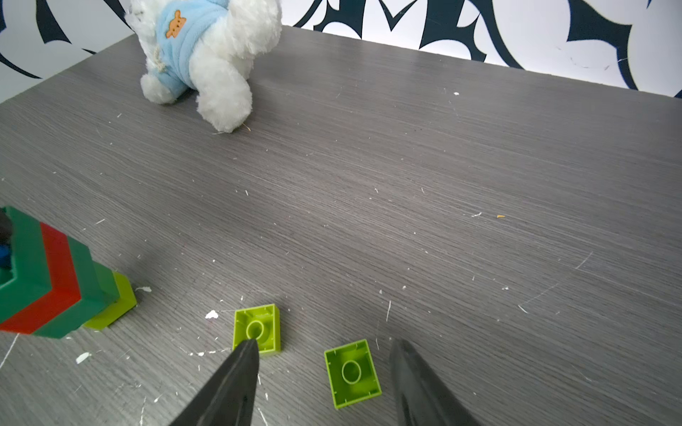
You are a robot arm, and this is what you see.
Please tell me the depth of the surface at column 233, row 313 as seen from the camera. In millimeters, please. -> 209 mm
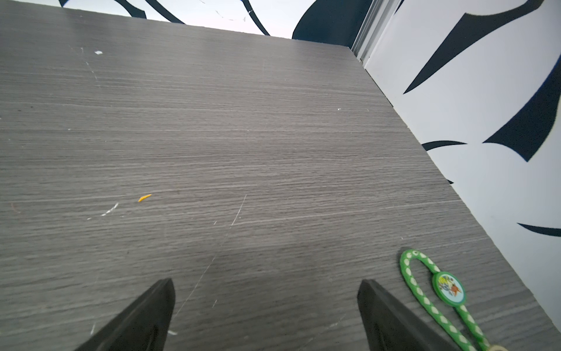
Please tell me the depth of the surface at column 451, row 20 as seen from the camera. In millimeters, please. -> 290 mm
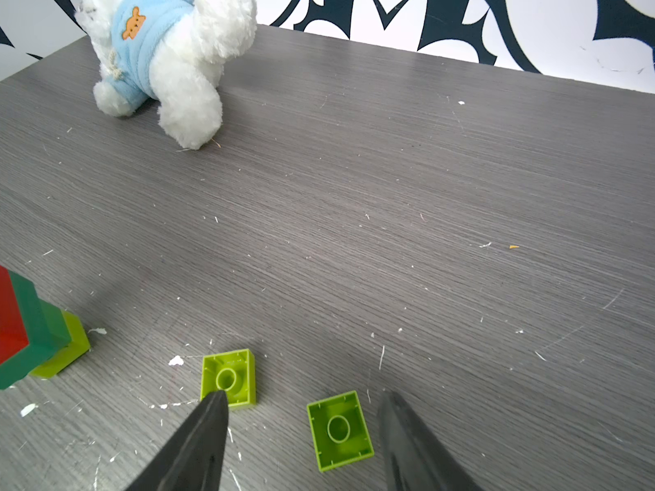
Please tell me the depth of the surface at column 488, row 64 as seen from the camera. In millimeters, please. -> 424 mm
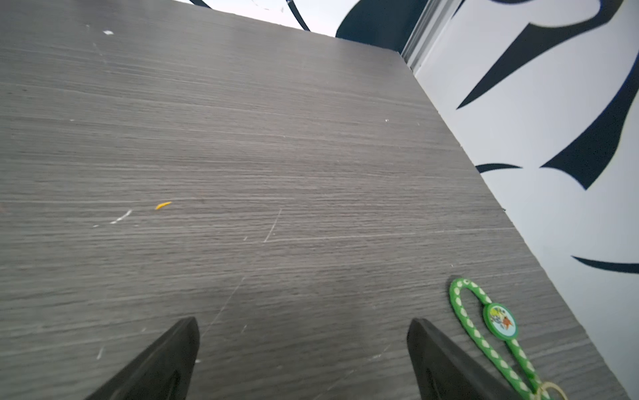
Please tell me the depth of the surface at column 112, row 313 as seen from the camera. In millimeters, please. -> 113 mm
